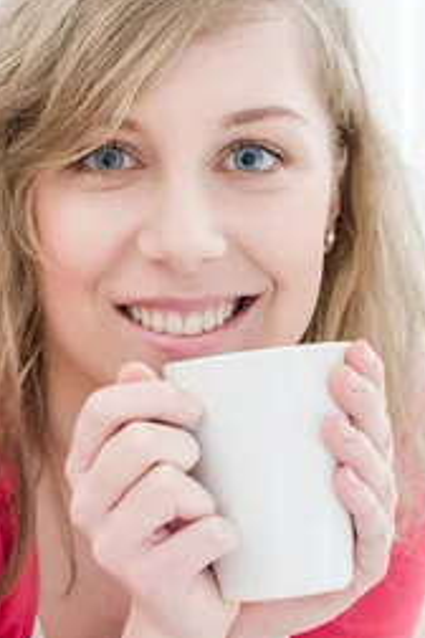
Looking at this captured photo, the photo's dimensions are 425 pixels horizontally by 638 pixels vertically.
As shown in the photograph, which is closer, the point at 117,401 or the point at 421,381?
the point at 117,401

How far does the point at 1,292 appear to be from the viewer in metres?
1.09

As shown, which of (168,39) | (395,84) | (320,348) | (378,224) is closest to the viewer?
(320,348)

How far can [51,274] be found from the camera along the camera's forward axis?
106 centimetres

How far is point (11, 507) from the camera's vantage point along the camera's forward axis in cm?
109

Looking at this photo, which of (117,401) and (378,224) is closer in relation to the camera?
(117,401)

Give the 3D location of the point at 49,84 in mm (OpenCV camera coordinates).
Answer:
(-92, -132, 1033)

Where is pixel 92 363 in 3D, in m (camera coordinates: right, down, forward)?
(-0.07, 0.03, 1.07)

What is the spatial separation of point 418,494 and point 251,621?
8.1 inches

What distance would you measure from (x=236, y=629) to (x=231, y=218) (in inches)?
9.5

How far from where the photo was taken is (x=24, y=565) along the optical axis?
1.07 metres

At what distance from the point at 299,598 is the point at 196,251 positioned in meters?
0.21

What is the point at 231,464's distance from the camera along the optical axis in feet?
2.77

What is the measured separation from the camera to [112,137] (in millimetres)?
1014

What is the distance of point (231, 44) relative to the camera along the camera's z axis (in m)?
1.03

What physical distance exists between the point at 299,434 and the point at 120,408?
92 mm

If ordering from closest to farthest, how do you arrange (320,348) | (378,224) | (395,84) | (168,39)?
(320,348) < (168,39) < (378,224) < (395,84)

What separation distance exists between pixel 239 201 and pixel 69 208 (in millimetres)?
97

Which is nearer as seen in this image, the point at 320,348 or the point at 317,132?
the point at 320,348

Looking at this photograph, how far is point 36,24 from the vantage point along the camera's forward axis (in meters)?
1.05

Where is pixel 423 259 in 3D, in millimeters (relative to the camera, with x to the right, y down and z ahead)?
(148, -41, 1278)

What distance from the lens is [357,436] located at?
858 mm

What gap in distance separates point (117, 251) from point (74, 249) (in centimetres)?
3
